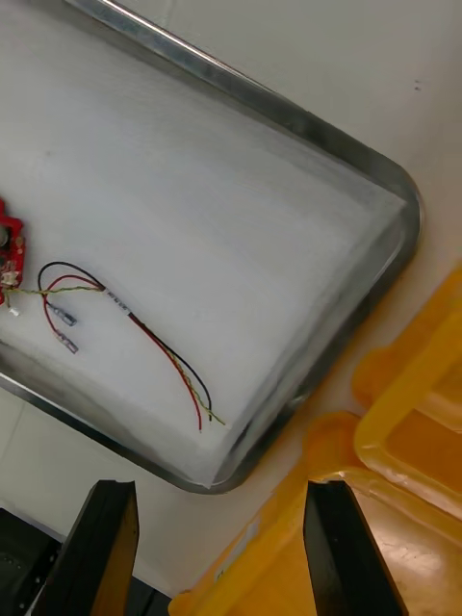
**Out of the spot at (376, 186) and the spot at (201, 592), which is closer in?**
spot at (376, 186)

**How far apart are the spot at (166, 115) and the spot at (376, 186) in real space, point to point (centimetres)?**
13.2

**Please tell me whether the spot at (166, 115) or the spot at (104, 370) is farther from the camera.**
spot at (104, 370)

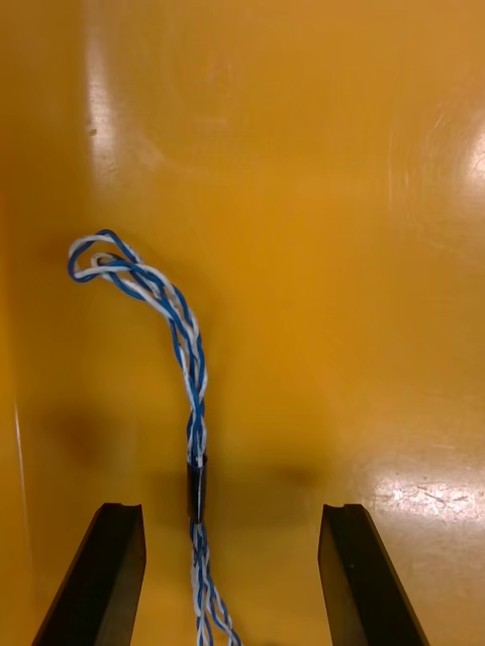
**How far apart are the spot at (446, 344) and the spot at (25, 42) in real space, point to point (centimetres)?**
11.6

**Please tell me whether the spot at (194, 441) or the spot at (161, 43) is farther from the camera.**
spot at (194, 441)

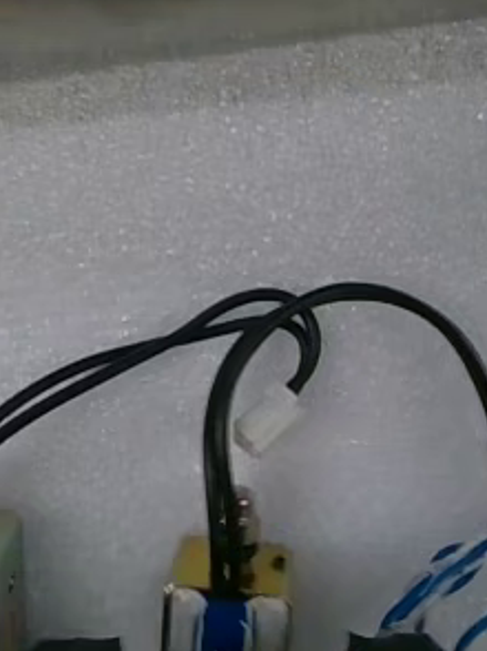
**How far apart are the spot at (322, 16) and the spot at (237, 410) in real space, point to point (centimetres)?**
5.3

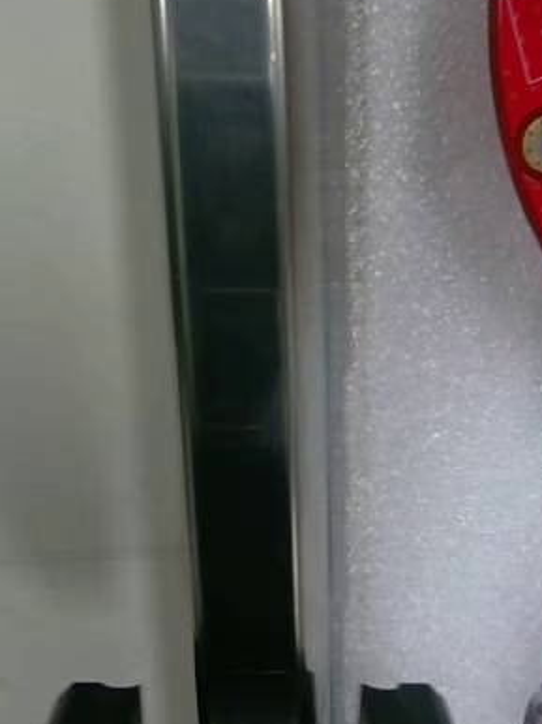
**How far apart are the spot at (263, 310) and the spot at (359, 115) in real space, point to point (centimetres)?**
3.3

